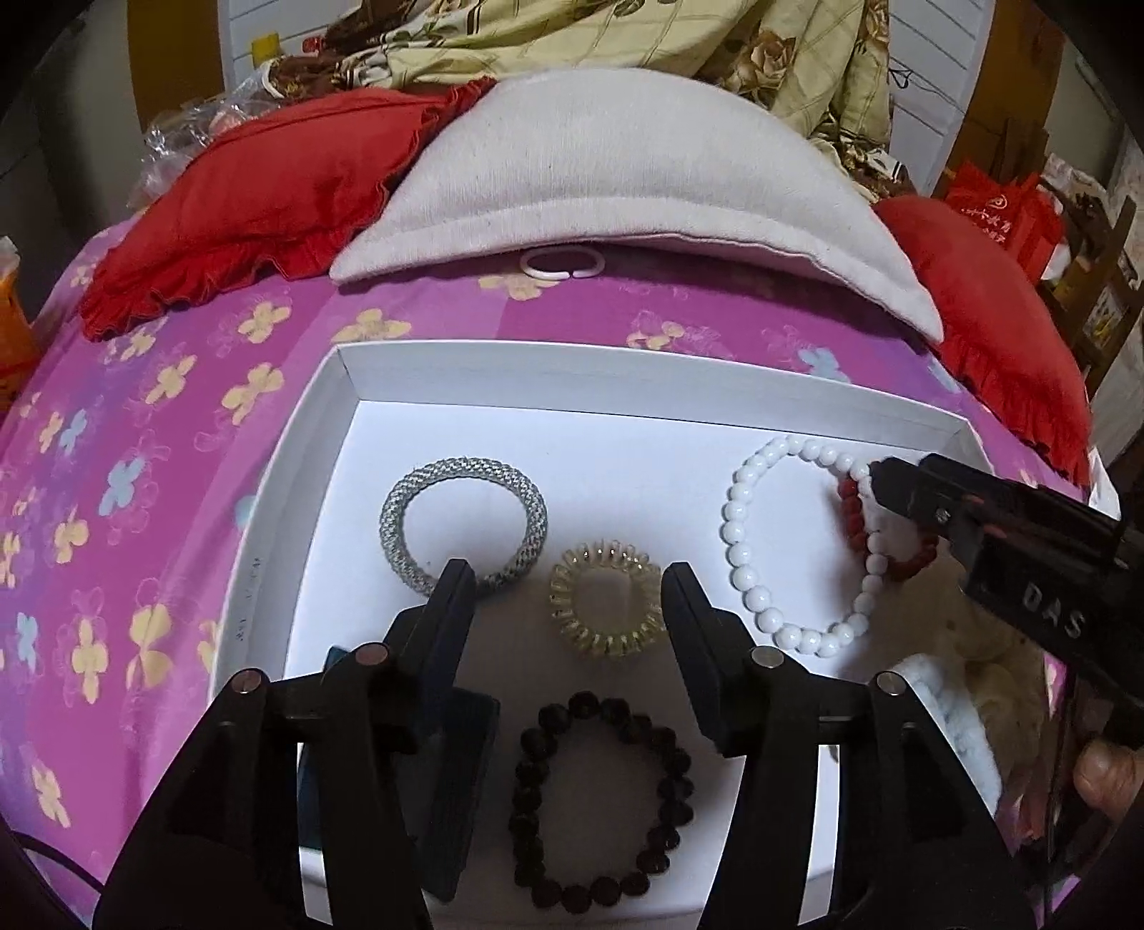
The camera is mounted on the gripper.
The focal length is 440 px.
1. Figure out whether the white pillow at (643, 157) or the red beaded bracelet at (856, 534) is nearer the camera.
The red beaded bracelet is closer.
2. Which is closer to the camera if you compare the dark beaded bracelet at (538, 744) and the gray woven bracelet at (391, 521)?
That's the dark beaded bracelet.
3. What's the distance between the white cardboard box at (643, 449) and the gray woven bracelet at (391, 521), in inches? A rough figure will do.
Estimated: 4 inches.
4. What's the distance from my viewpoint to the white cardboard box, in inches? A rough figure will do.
Maybe 7 inches.
